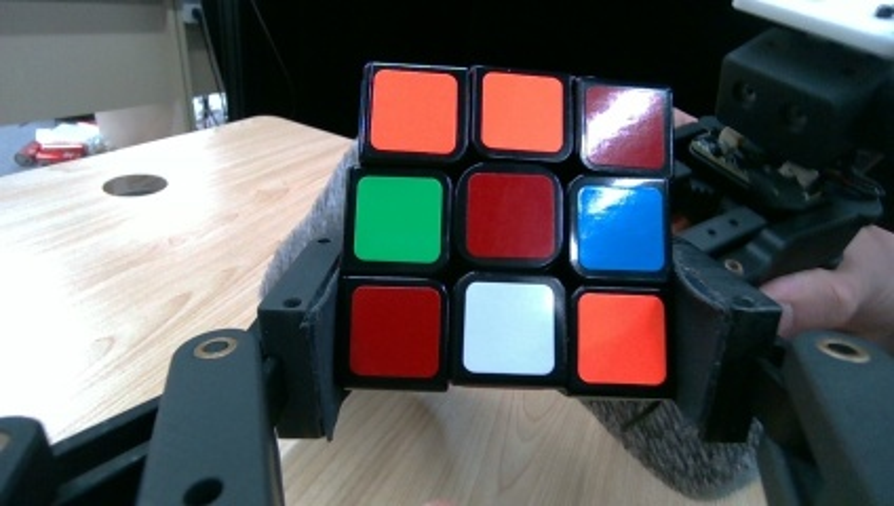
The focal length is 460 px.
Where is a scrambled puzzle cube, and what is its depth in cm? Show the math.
Position in the image: (504, 281)
Endpoints: (347, 224), (669, 236)
Size in the image = sqrt((669 - 347)**2 + (236 - 224)**2) = 322 px
Real size ~ 6.1 cm
Depth = focal length * real size / size in the image = 460 * 6.1 / 322 = 8.7 cm
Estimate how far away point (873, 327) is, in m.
0.170
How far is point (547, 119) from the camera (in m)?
0.086
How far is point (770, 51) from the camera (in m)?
0.144
